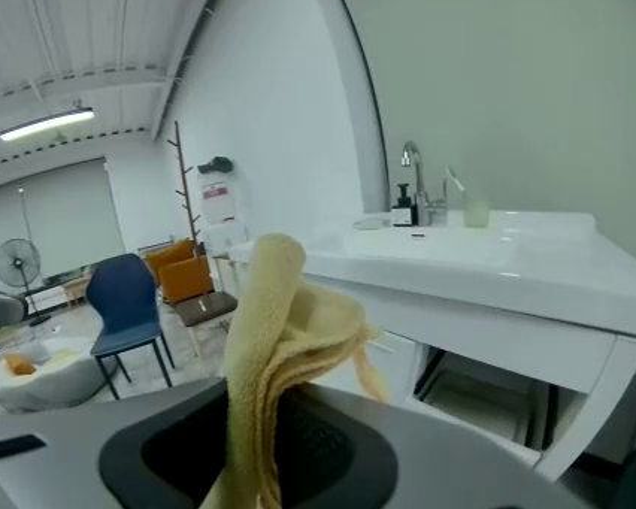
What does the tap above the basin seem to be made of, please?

Shiny, chrome-like metal

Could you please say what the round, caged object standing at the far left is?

A standing fan

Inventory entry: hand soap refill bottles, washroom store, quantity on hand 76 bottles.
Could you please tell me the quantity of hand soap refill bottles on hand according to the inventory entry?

76 bottles

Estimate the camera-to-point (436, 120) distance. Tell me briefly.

I'd estimate 0.78m.

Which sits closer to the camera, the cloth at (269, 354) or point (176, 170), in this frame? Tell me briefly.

The closer one is the cloth at (269, 354).

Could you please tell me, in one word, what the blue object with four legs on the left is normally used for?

Sitting

